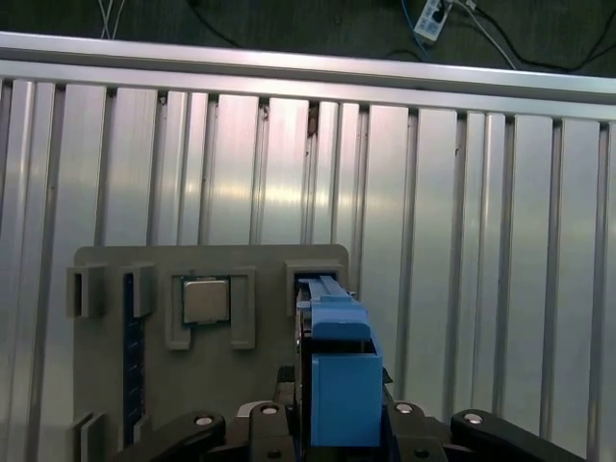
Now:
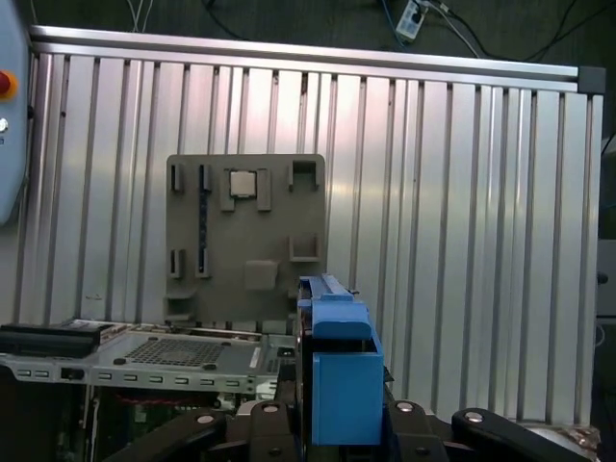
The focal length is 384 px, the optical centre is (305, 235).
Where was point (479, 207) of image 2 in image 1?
[610, 328]
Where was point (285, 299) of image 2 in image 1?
out of view
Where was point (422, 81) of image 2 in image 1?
[510, 115]
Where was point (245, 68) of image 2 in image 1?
[212, 94]
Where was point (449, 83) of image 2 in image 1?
[556, 117]
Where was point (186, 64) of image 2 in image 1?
[110, 86]
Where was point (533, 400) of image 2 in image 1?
out of view
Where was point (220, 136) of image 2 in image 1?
[170, 210]
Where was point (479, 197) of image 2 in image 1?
[610, 312]
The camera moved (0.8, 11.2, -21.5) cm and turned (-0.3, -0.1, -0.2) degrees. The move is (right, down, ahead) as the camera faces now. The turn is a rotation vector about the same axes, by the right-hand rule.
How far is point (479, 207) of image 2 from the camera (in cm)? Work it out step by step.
Match in image 1: (610, 328)
Lens distortion: small
With the camera's turn undone = (610, 328) rotated by (0.3, 0.1, 0.2) degrees = (610, 327)
Parallax in x = 610 - 479 = 131 px
Pixels from centre = 610 - 305 = 305 px
Depth = (focal length * move right - pixels from centre * move ahead) / parallax = (384 * 0.8 - 305 * (-21.5)) / 131 = (307.2 - (-6557.5)) / 131 = 6864.7 / 131 = 52.4 cm
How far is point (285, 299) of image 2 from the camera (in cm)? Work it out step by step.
Match in image 1: out of view, so can't triangulate
Estimated depth ≈ 50.0 cm
